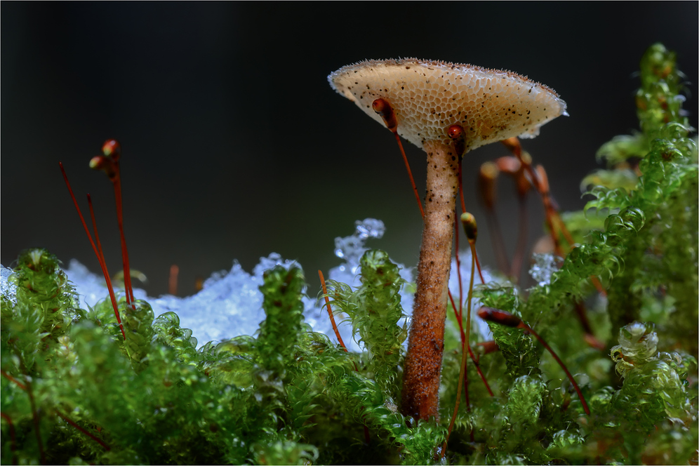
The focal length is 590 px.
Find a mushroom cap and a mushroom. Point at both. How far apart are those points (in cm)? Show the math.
Mushroom cap: pixel (450, 98), depth ≈ 5.3 cm
Mushroom: pixel (445, 137), depth ≈ 5.7 cm
Offset across the image ≈ 0.3 cm
Depth offset = 5.7 − 5.3 = 0.4 cm
Distance = √(offset across the image² + depth offset²) = √(0.3² + 0.4²) = 0.5 cm
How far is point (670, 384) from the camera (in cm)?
5.1
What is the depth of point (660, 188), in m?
0.063
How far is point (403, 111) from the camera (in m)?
0.057
